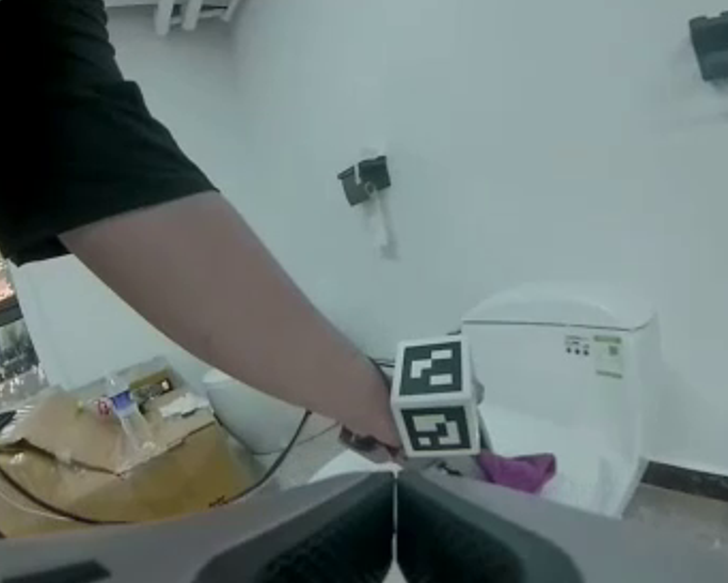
nearer of the cloth seen at (517, 470) and the toilet seen at (562, 381): The cloth.
the point at (457, 97) z-depth: 837 millimetres.
far object the point at (532, 201) vs the point at (255, 460): The point at (255, 460).
3D distance between the cloth seen at (517, 470) and the toilet seen at (562, 381): 297 millimetres.
distance camera to the point at (562, 124): 642 millimetres.
estimated depth of the point at (306, 210): 1646 millimetres.
deeper of the point at (481, 84) and the point at (252, 470): The point at (252, 470).
